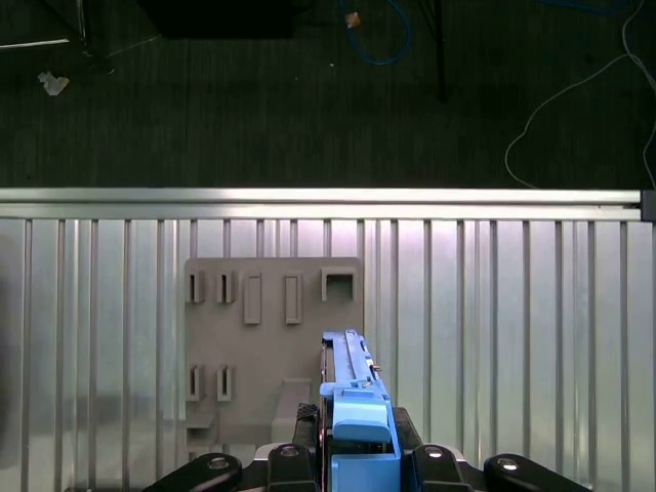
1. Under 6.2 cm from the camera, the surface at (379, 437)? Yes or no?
no
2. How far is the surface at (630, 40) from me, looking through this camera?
133.2 cm
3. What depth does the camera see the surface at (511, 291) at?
48.4 cm
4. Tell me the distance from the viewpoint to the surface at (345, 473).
11.3 cm
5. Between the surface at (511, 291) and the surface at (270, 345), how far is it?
29.5 cm
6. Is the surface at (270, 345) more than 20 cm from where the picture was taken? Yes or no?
yes
